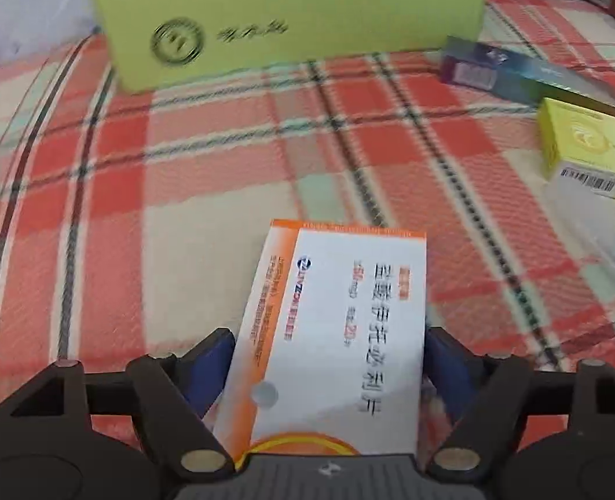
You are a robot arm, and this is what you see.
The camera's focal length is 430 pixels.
Between the spot at pixel (12, 222) and the spot at pixel (197, 489), the one that lies farther from the camera is the spot at pixel (12, 222).
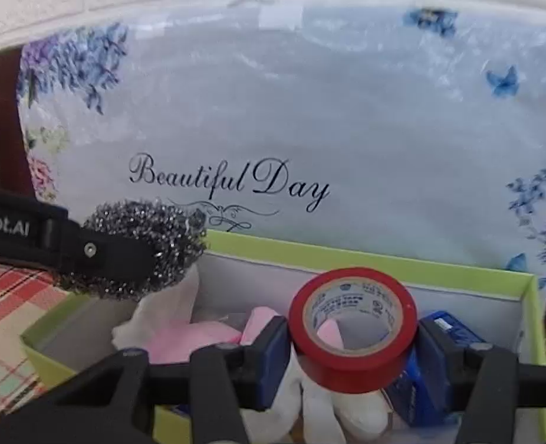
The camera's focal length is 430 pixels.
Between the spot at pixel (521, 243) and the spot at pixel (56, 69), the one that lies farther from the camera is the spot at pixel (56, 69).
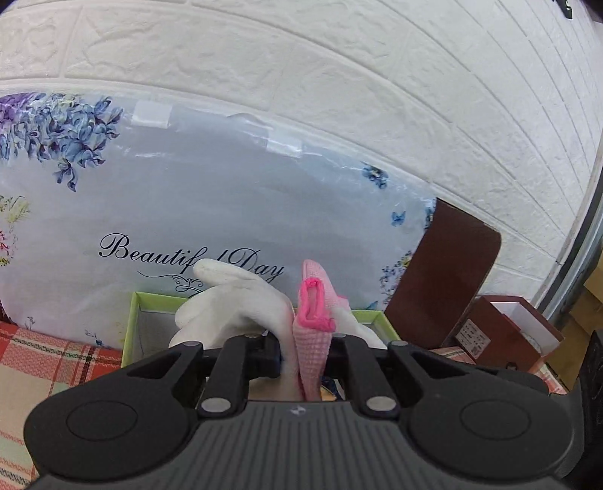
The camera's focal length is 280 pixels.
Between the spot at pixel (92, 294) and the spot at pixel (120, 118), the one that lies farther from the camera is the spot at pixel (92, 294).
